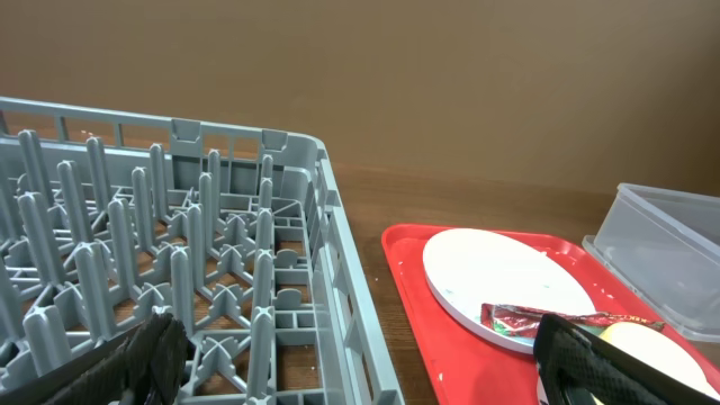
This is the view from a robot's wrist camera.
Q1. How far does the camera sit from the spot at [70, 149]?
A1. 379mm

Q2. is the spot at [701, 150] behind the spot at [374, 152] depth-wise
A2. Yes

Q3. Estimate how far from the lens the spot at [474, 96] is.
A3. 615mm

Q4. which one closer to camera, the spot at [79, 128] or the spot at [543, 78]?
A4. The spot at [79, 128]

Q5. Quick sanity check: the spot at [425, 223] more than 1000mm out from the camera?
A5. No

Q6. How far off is the spot at [701, 150] from the spot at [374, 152]?
A6. 693mm

Q7. How far apart are the spot at [70, 149] and the spot at [474, 96] in real space, point to point?
A7. 563mm

